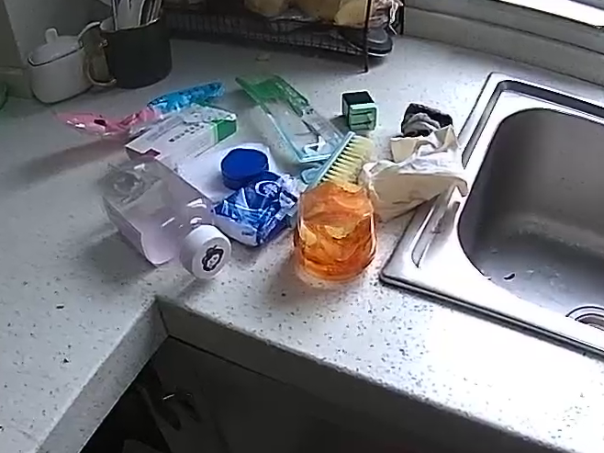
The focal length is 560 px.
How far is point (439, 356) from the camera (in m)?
0.384
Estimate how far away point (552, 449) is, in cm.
33.6
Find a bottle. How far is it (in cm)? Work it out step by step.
Pixel: (150, 202)
Edges: (136, 247), (195, 189)
Apparent size = √((195 − 136)² + (247 − 189)²) = 83 px
Physical size ≈ 6.7 cm
Depth = focal length × physical size / apparent size = 560 × 6.7 / 83 = 45.2 cm
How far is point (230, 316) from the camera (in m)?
0.413
